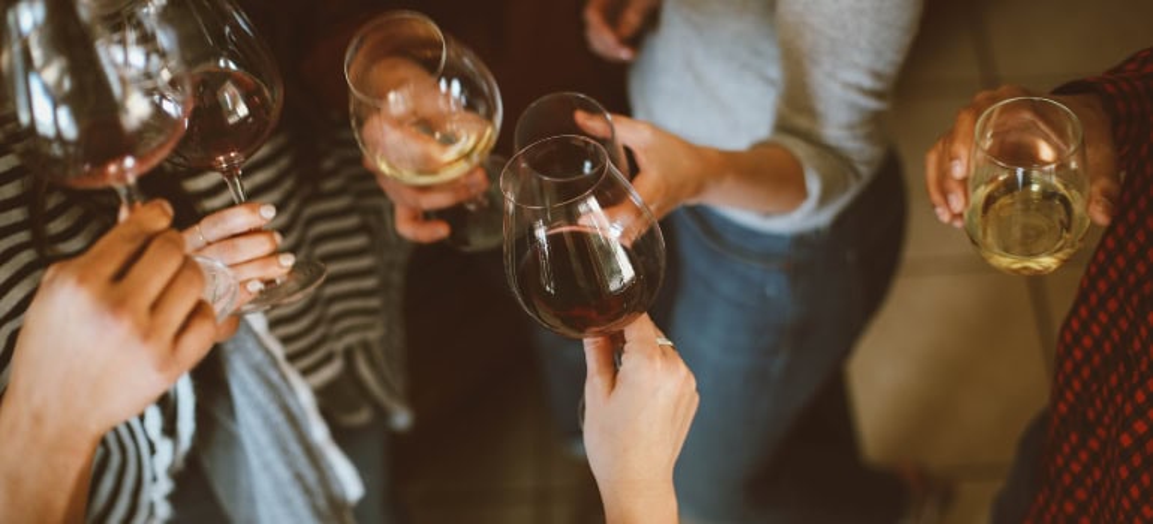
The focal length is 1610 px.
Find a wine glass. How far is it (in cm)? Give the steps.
Pixel: (426, 116)
Edge pixels: (378, 17), (491, 244)
Span in pixels = sqrt((491 - 378)**2 + (244 - 17)**2) = 254 px
Real span ~ 15.0 cm
Depth = focal length * real span / span in pixels = 1610 * 15.0 / 254 = 95.1 cm
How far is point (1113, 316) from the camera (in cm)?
88.6
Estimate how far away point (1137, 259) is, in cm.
85.7
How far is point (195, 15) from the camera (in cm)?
88.1
